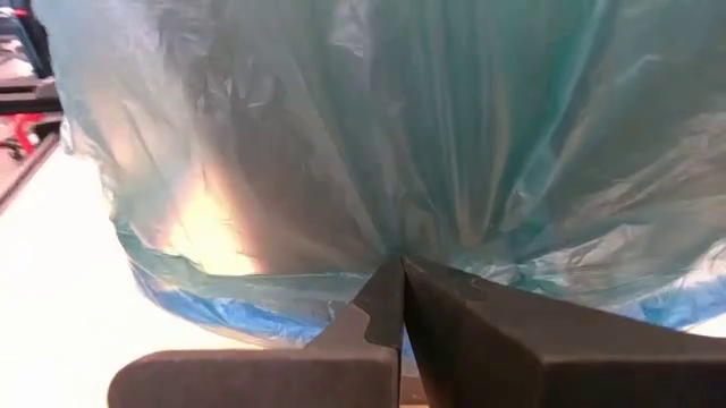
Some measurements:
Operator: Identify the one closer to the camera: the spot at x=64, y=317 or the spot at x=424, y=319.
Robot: The spot at x=424, y=319
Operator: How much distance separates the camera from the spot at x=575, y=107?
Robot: Around 11.0 cm
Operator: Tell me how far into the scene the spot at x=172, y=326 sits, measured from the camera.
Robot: Around 21.9 cm
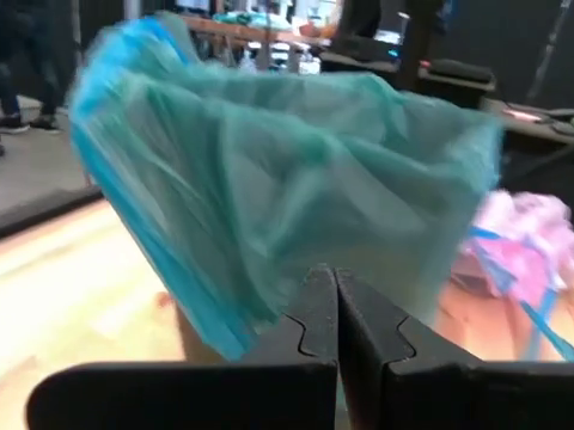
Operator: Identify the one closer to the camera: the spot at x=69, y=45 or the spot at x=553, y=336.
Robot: The spot at x=553, y=336
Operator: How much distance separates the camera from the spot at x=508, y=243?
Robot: Around 46.6 cm
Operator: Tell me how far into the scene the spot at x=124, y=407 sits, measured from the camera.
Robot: Around 3.5 cm
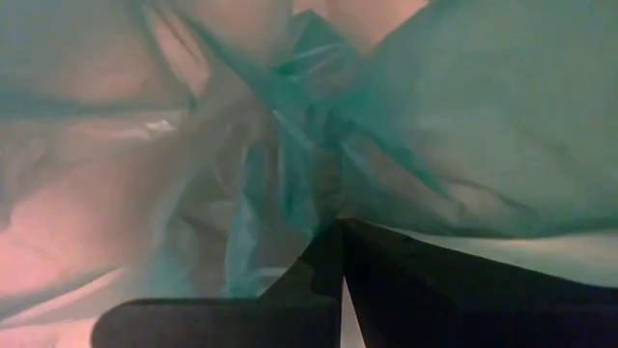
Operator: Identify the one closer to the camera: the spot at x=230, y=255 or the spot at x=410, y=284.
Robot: The spot at x=410, y=284
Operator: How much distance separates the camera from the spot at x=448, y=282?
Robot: Around 5.4 cm
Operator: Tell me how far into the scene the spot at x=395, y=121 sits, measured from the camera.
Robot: Around 11.0 cm
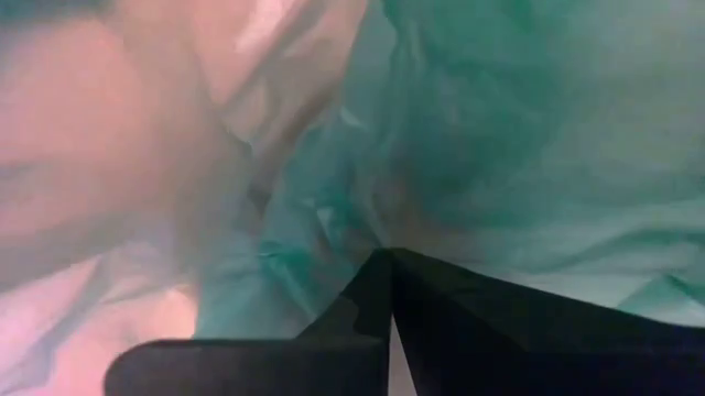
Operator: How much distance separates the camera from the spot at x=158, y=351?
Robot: Around 3.6 cm
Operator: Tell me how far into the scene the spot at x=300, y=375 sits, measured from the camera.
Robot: Around 3.7 cm
